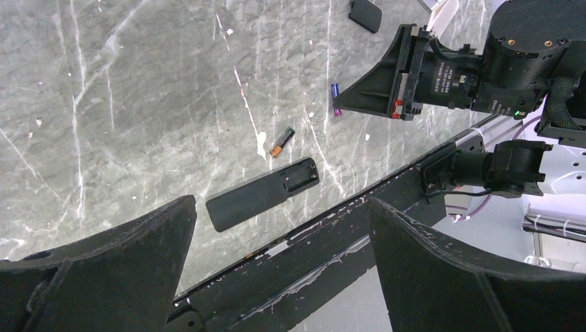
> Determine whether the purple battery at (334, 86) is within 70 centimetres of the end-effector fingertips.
yep
